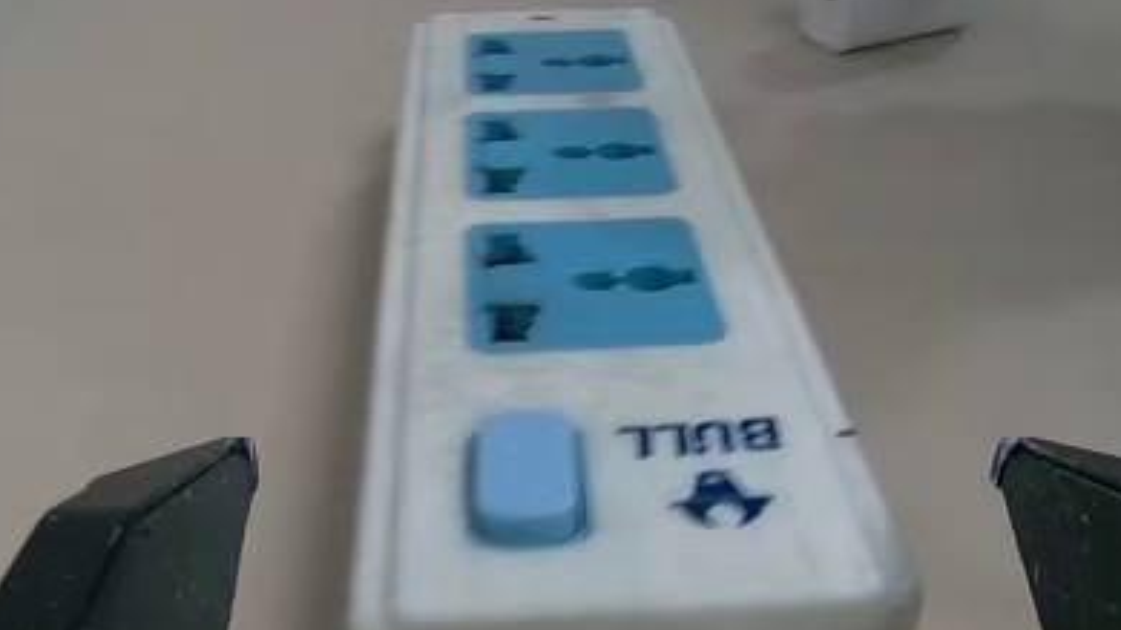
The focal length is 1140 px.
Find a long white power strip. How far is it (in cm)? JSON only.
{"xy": [628, 542], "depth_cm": 11.5}
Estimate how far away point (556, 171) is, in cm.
18.0
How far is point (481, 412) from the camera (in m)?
0.131
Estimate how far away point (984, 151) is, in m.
0.263
